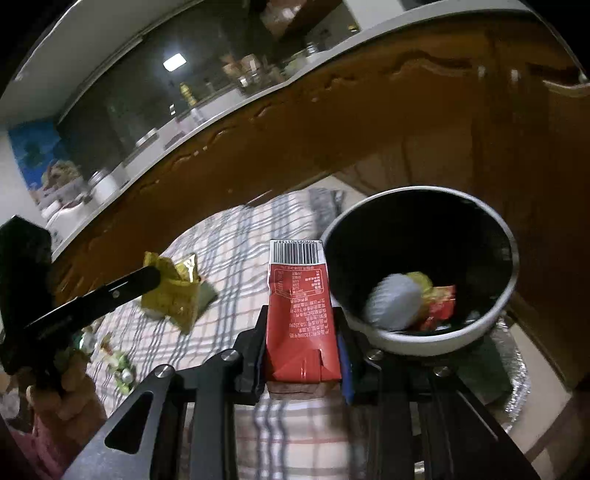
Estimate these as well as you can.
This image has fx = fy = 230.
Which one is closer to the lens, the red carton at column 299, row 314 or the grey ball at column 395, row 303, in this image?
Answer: The red carton
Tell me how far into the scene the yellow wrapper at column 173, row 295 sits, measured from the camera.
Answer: 15.9 cm
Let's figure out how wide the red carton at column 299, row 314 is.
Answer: 3.0 cm
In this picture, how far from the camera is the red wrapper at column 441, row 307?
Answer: 26.3 cm
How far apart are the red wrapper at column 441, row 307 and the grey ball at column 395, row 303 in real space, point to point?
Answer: 7.9 cm
